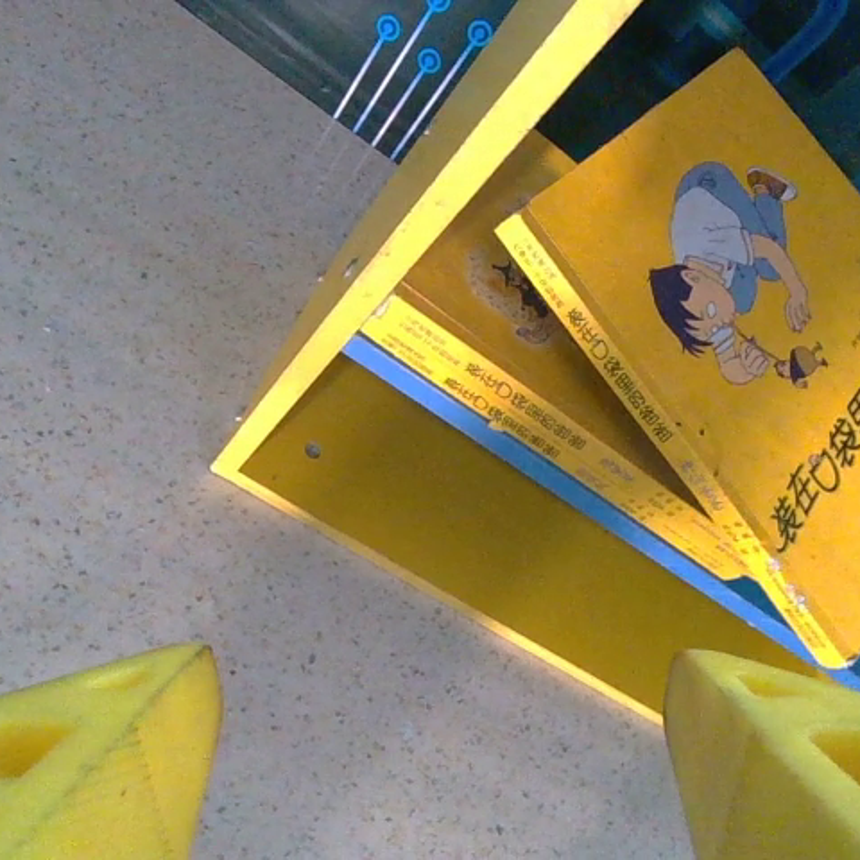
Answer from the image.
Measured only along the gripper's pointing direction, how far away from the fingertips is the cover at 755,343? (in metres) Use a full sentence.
The forward distance from the fingertips along the gripper's axis to the cover at 755,343 is 0.186 metres.
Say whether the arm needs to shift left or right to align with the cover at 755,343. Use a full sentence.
Aligning the TCP with the cover at 755,343 requires a shift to the right.
